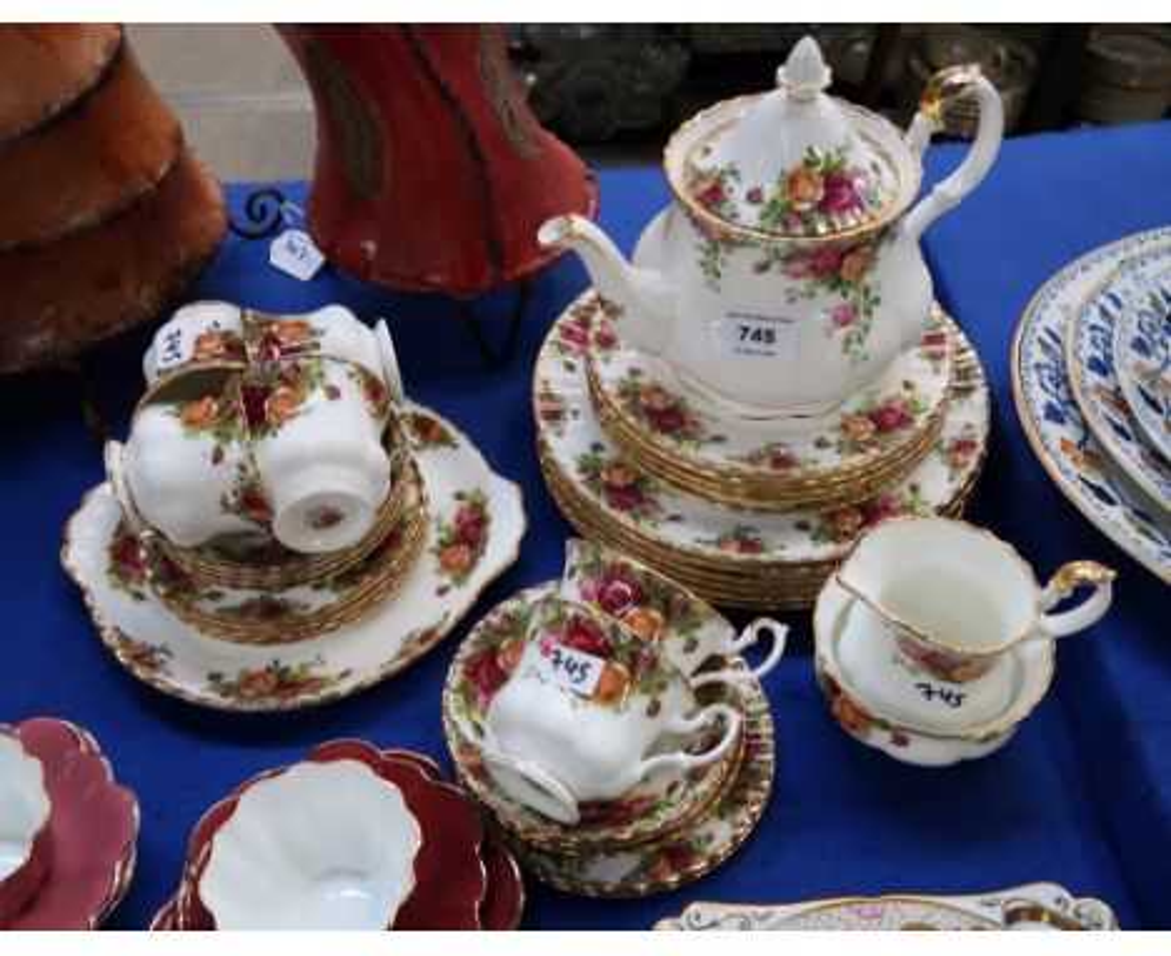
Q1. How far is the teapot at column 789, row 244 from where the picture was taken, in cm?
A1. 90 cm

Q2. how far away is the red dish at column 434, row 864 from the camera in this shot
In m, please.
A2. 0.89 m

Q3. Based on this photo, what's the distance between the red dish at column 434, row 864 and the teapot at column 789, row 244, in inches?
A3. 14 in

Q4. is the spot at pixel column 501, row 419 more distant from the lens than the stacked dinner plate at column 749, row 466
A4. yes

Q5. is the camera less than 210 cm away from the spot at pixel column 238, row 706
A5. yes

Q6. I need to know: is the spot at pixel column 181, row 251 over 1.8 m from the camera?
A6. no

